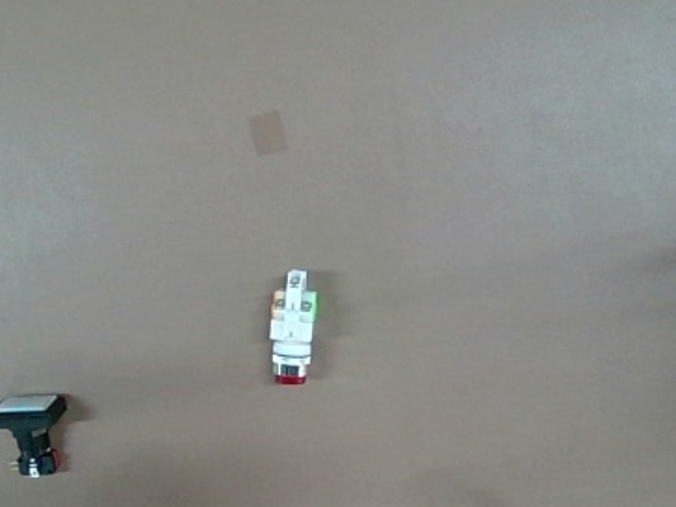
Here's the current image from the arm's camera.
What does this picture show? Two small electrical-looking parts, one mostly white and one mostly black, lie on a plain brownish surface that has a small darker patch on it.
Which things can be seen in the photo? A white switch-like part, a black part, a brown patch
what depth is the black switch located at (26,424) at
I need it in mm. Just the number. 519
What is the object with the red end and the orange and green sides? It looks like an electrical push-button switch.
